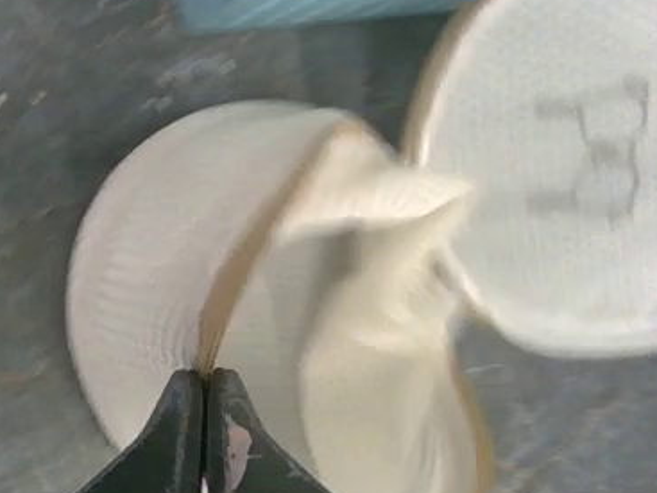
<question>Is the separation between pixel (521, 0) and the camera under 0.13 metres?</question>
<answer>no</answer>
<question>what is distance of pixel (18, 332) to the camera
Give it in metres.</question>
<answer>0.264 metres</answer>
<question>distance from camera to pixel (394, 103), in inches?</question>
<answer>13.8 inches</answer>
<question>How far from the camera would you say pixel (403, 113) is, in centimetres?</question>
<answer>35.2 centimetres</answer>
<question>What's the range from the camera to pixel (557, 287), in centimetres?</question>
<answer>27.0 centimetres</answer>
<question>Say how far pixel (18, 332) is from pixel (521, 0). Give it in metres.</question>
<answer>0.195 metres</answer>
